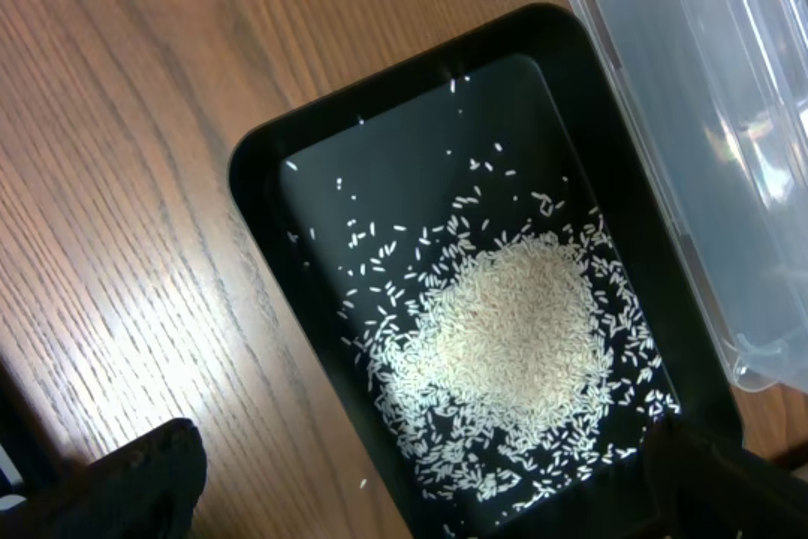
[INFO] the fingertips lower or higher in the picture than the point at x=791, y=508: higher
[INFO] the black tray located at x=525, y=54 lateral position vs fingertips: 5.7 centimeters right
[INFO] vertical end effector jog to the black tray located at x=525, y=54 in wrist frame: 6.2 centimeters up
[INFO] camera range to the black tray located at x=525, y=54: 26.4 centimeters
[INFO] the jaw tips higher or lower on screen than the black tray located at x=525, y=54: lower
